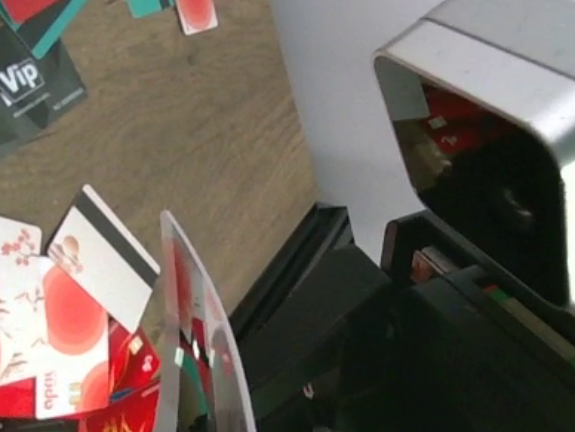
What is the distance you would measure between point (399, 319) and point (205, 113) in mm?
354

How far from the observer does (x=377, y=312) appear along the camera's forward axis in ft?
0.449

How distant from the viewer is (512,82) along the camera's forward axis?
0.081 metres

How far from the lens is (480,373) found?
0.118 meters

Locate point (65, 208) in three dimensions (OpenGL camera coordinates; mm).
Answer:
(-127, 4, -328)

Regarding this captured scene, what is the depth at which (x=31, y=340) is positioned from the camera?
292 mm

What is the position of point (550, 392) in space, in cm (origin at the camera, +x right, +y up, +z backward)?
(4.9, -3.3, -10.9)

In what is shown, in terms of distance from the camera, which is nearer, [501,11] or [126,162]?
[501,11]

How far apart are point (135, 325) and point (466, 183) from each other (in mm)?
307

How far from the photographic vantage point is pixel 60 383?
1.003 ft

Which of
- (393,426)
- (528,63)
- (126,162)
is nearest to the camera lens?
(528,63)

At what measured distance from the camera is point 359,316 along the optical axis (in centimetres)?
13.3

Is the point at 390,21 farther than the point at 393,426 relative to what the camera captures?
Yes

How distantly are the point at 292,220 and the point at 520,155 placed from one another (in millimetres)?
514

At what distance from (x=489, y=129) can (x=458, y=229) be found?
2.9cm

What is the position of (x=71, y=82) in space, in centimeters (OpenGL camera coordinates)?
(-12.7, 7.8, -34.0)

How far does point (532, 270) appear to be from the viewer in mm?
97

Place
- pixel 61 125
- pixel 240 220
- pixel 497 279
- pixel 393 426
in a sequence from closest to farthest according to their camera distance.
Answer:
pixel 497 279, pixel 393 426, pixel 61 125, pixel 240 220

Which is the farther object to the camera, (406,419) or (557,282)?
(406,419)

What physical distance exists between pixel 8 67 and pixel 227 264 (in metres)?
0.234

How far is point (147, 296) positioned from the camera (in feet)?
1.252

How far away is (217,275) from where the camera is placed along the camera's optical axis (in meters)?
0.462

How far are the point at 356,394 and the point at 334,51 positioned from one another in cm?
53.4
